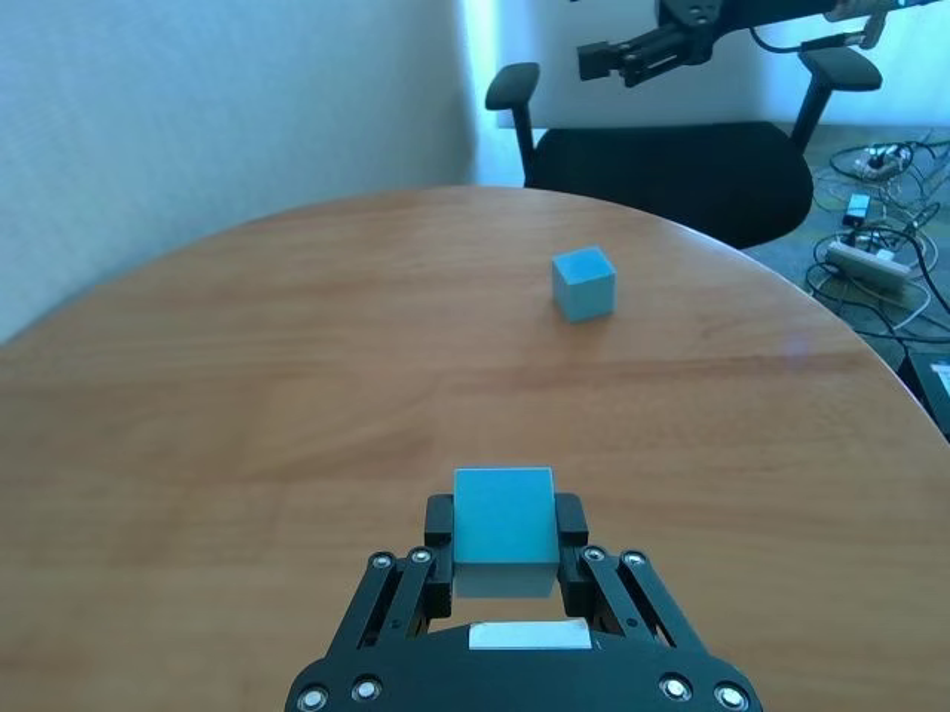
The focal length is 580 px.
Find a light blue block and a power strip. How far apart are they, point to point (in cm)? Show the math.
Light blue block: pixel (582, 275), depth ≈ 34.2 cm
Power strip: pixel (882, 273), depth ≈ 138.0 cm
Offset across the image ≈ 93.7 cm
Depth offset = 138.0 − 34.2 = 103.8 cm
Straight-line distance = √(offset across the image² + depth offset²) = √(93.7² + 103.8²) = 139.8 cm
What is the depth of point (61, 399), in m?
0.369
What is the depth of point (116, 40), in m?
0.477
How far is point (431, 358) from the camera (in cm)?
35.2
